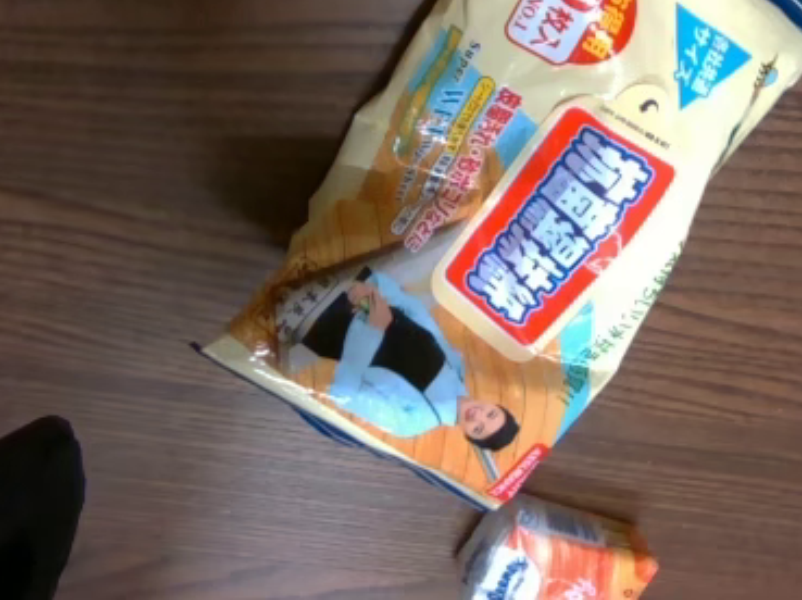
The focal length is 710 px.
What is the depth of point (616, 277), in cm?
23.4
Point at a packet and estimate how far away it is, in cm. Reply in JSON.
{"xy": [620, 35], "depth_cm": 20.5}
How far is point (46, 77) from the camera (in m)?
0.234
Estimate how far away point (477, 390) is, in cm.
23.9
